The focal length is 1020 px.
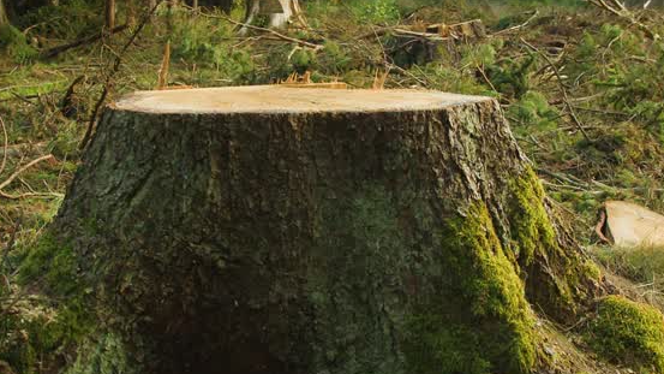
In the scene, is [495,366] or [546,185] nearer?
[495,366]

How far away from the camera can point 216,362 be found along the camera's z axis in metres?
3.07

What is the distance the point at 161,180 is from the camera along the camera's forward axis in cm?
301

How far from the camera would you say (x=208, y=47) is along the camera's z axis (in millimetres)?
11010

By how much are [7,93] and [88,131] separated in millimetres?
4255

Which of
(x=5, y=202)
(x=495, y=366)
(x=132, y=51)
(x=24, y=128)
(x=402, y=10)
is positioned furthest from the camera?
(x=402, y=10)

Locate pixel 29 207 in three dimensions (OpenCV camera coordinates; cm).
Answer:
(-174, 12, 591)

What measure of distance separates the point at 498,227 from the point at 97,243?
1.23 metres

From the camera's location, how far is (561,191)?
6.31 meters

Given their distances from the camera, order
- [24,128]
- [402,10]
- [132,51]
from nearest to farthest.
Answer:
[24,128], [132,51], [402,10]

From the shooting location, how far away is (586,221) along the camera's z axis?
5689 mm

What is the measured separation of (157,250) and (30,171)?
13.0 feet

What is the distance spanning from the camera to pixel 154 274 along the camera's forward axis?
299 cm

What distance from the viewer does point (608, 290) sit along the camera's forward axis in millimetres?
3617

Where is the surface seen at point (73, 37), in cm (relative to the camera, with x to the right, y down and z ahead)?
(-357, -206, 1412)

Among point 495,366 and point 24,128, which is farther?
point 24,128

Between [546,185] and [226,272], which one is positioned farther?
[546,185]

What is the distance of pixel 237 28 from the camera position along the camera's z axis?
12.6 meters

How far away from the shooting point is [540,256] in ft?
10.9

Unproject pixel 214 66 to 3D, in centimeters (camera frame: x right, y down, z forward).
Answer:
(-121, -124, 1050)

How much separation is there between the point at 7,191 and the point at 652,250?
3787mm

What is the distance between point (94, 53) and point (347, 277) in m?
9.67

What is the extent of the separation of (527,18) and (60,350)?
1085 cm
